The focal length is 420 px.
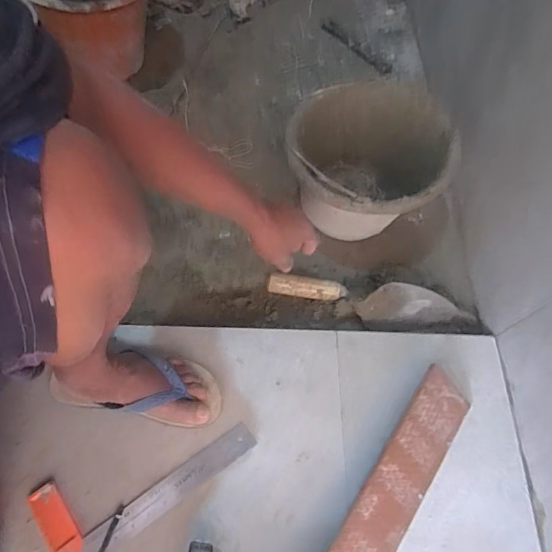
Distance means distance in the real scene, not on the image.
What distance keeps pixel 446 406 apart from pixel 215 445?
320 mm

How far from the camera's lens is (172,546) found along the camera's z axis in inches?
19.99

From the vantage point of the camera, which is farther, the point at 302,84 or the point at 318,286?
the point at 302,84

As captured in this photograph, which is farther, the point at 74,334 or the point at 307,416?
the point at 307,416

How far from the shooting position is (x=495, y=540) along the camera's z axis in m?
0.56

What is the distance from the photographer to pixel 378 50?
1.11 m

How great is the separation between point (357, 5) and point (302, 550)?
1242 mm

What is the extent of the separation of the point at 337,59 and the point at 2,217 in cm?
103.2

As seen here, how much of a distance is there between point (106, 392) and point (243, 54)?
86.0 centimetres

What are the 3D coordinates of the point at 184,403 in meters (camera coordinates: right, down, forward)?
(-0.128, 0.179, 0.564)

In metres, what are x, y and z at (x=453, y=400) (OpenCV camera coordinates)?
(0.241, 0.177, 0.622)

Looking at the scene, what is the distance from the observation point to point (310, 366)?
65.2 centimetres

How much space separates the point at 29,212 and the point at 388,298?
23.29 inches

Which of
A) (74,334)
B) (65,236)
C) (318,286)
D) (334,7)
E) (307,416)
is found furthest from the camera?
(334,7)

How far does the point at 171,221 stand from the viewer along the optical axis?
801 mm

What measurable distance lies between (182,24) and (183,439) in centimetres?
110.2

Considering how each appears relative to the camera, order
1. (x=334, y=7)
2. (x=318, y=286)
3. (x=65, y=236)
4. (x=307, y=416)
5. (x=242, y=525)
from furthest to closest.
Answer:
(x=334, y=7)
(x=318, y=286)
(x=307, y=416)
(x=242, y=525)
(x=65, y=236)

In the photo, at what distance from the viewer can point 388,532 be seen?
531 mm

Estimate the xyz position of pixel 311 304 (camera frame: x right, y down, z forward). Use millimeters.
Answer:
(55, 52, 733)

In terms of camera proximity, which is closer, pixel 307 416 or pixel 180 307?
pixel 307 416

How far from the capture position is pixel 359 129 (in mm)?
819

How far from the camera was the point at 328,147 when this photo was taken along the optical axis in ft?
2.79

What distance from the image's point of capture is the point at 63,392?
57.6 centimetres
